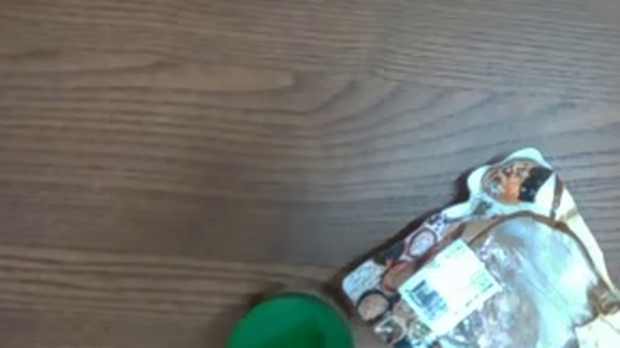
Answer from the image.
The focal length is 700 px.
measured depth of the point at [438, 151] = 450 mm
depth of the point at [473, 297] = 410 mm
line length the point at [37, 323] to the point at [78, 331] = 24 mm
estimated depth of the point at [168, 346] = 454 mm
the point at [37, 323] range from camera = 462 mm
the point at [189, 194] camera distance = 461 mm
